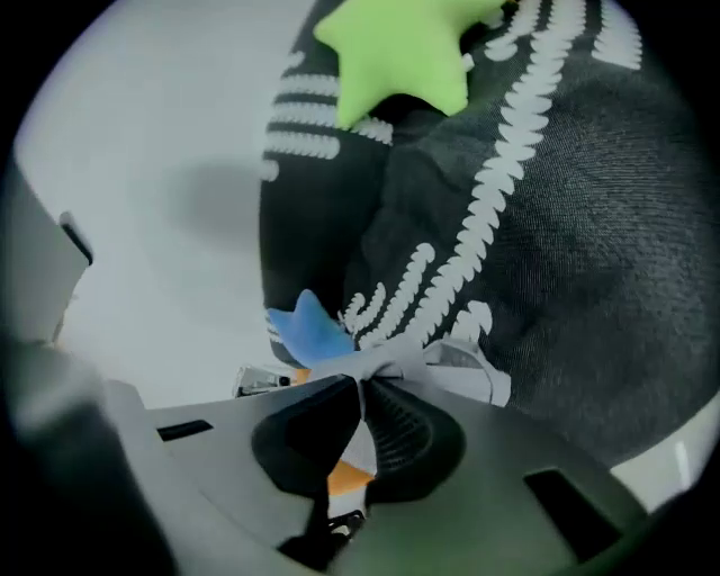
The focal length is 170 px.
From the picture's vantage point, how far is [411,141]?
24.9 cm

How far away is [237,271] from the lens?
0.51 meters

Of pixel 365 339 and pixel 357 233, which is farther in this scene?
pixel 357 233

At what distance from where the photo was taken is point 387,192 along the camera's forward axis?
342 mm

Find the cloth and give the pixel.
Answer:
(563, 248)

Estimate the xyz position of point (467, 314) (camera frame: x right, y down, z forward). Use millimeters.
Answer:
(119, 29, 176)

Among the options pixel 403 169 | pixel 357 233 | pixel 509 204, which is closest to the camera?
pixel 509 204

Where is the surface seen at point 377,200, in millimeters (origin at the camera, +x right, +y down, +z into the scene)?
(36, -208, 378)

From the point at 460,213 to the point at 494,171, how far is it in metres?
0.06

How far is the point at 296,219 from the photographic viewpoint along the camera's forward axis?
40.2 cm

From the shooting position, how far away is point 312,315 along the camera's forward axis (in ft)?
1.42

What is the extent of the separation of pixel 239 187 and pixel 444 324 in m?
0.56

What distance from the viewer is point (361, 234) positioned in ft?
1.38

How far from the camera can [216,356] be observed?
0.72m

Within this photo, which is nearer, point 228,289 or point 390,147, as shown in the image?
point 390,147

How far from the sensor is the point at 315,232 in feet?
1.40

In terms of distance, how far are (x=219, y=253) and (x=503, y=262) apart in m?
0.68

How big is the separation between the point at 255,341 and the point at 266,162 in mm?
765
